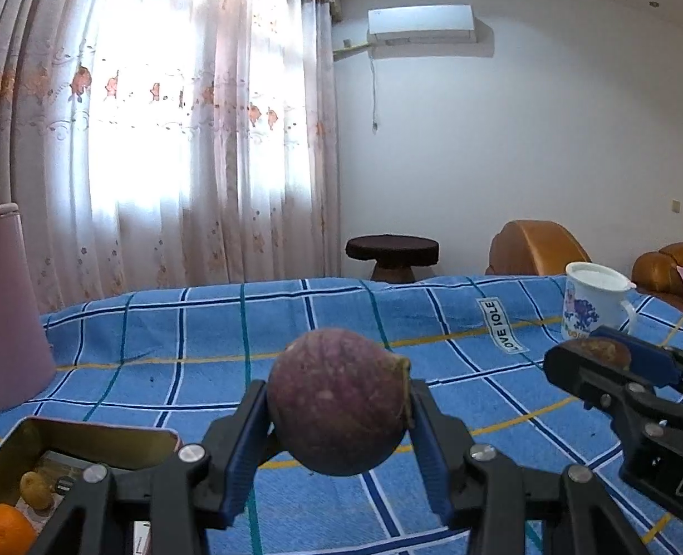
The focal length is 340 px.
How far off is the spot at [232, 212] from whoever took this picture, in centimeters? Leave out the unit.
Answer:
149.5
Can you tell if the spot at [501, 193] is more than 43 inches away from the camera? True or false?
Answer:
True.
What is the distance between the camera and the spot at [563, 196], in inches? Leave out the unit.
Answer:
81.4
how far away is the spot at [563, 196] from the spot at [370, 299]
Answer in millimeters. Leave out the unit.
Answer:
2390
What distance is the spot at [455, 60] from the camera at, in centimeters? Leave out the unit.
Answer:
208.0
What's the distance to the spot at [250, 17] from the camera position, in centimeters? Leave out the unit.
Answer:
133.1
